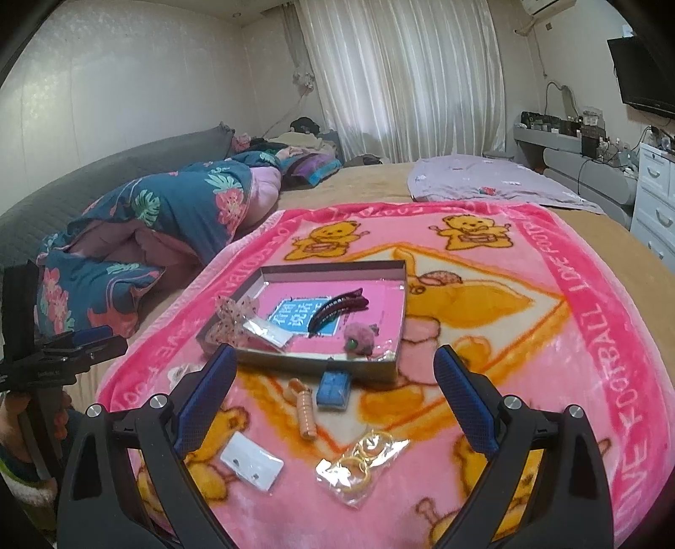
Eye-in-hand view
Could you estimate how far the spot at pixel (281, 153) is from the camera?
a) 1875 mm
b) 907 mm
a)
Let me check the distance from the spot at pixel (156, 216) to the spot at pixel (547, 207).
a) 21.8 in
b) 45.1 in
b)
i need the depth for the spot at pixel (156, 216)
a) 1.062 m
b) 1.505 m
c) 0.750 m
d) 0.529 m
d)
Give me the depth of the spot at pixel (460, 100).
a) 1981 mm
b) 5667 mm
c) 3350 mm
a)
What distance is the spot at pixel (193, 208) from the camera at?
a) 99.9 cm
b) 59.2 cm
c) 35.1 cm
b)
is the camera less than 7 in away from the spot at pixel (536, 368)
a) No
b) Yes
a)
